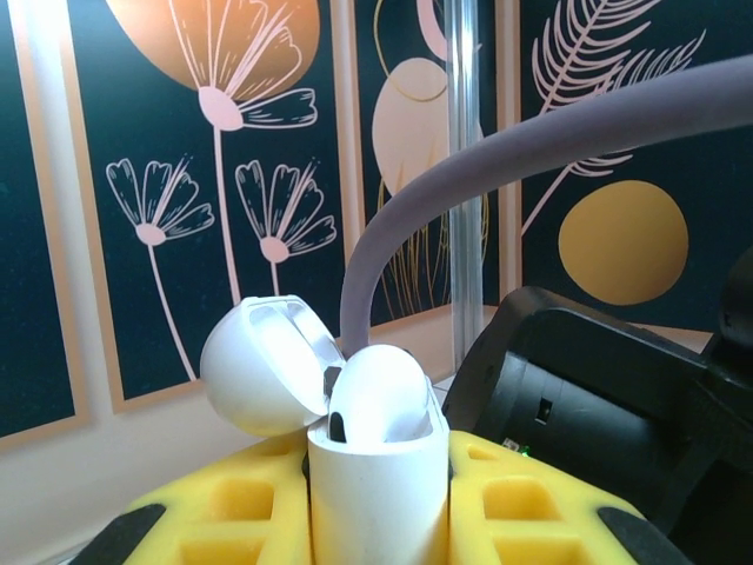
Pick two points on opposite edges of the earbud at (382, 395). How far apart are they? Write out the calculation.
Physical size ≈ 1.6 cm
Endpoints: (332, 393), (429, 398)
Size in the image = √((429 - 332)² + (398 - 393)²) = 97 px
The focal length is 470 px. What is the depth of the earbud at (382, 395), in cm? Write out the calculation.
Depth = focal length · physical size / size in the image = 470 · 1.6 / 97 = 7.8 cm
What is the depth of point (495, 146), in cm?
6.9
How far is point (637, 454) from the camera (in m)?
0.13
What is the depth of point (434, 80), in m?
0.77
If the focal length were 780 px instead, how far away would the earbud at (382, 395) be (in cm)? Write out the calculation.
Depth = focal length · physical size / size in the image = 780 · 1.6 / 97 = 12.9 cm
